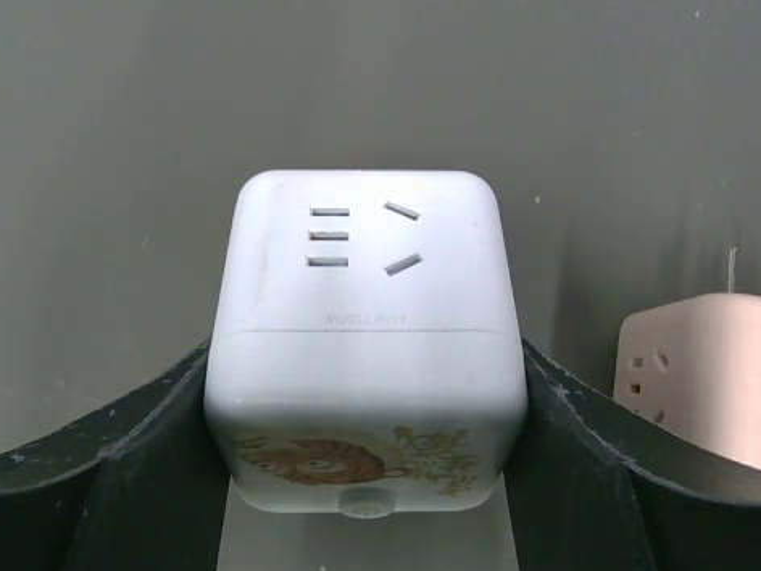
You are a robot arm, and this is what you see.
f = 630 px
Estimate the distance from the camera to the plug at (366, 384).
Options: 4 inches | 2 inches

4 inches

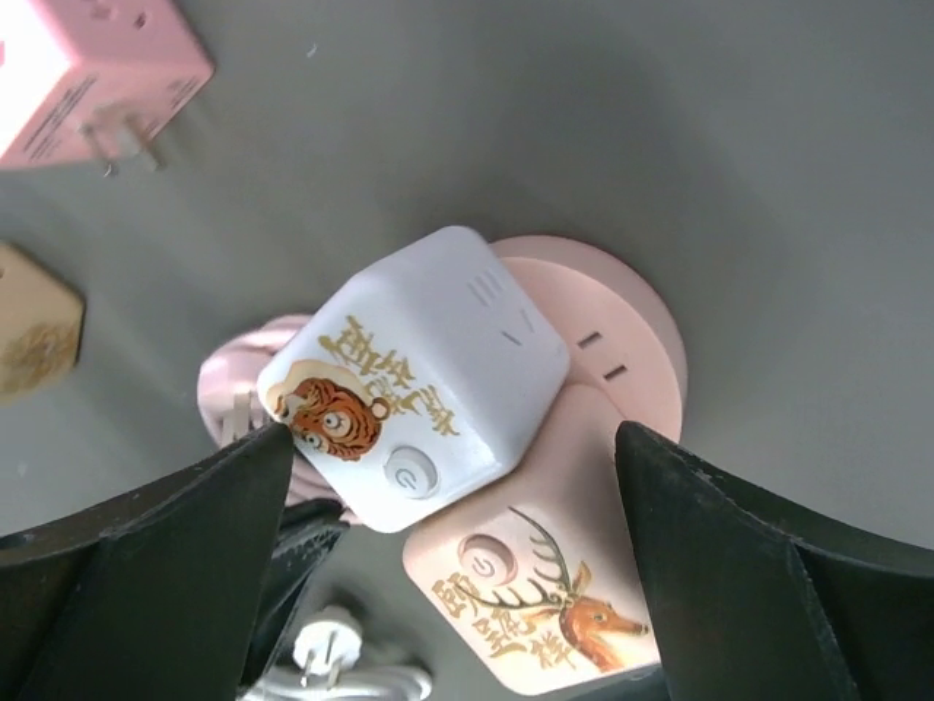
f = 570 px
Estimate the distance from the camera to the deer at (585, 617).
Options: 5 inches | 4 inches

5 inches

